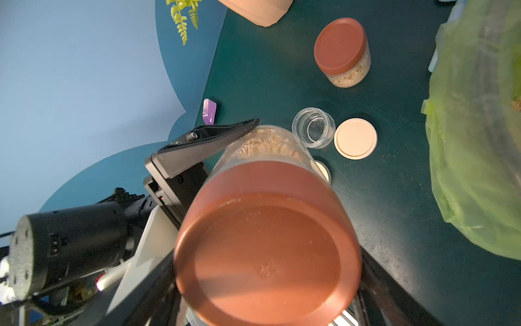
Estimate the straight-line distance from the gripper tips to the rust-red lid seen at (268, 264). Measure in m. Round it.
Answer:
Around 0.02 metres, I'd say.
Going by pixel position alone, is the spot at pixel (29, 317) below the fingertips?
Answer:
Yes.
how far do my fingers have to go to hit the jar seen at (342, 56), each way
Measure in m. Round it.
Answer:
The jar seen at (342, 56) is 0.13 metres right, 0.09 metres up and 0.27 metres forward.
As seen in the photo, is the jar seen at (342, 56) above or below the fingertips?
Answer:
The jar seen at (342, 56) appears above the fingertips in the photo.
